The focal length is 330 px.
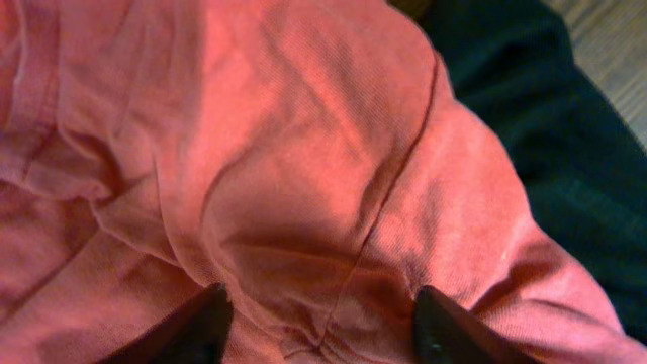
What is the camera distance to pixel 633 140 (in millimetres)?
117

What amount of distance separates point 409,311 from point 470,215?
0.033m

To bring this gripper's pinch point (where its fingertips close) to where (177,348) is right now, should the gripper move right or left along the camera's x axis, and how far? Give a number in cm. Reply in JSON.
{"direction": "left", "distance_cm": 2.7}

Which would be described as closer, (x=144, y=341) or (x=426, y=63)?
(x=144, y=341)

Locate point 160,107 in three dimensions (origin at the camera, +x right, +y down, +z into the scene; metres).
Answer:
(-0.052, -0.024, 0.106)

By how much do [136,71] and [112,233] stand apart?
56 millimetres

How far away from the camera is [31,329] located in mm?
117

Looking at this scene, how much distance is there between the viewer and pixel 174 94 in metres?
0.104

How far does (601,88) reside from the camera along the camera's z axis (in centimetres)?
12.5

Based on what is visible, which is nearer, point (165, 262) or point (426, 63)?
point (426, 63)

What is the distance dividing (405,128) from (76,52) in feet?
0.358

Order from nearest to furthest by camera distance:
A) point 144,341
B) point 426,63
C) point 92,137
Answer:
point 144,341, point 426,63, point 92,137

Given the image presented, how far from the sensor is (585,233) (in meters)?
0.116

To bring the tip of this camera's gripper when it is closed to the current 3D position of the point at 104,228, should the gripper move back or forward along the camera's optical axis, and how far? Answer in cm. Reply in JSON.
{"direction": "forward", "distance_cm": 2.0}

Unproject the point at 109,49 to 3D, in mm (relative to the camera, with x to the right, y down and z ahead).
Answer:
(-69, -43, 106)

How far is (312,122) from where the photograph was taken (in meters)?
0.097

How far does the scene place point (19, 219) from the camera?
0.117 meters

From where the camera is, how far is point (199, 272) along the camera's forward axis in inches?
4.49

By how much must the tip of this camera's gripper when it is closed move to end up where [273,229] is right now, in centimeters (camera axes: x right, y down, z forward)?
(-1.5, -2.0, 1.0)

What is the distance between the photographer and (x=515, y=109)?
114 mm

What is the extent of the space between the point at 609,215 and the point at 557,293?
37mm

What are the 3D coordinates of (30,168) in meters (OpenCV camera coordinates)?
(-0.102, -0.004, 0.114)

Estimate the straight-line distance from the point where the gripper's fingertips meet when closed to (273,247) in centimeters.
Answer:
2.3

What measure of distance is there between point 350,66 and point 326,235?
50mm

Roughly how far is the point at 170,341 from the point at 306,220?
0.165 feet

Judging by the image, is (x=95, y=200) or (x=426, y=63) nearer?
(x=426, y=63)

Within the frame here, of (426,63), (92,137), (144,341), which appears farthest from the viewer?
(92,137)
